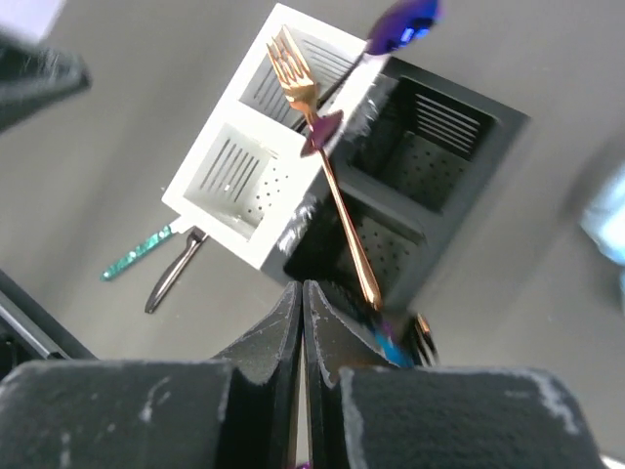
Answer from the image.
Quick one: depth of pixel 496,310?
360mm.
Quick one: depth of pixel 520,72?
376mm.
Quick one: depth of pixel 270,374?
65mm.
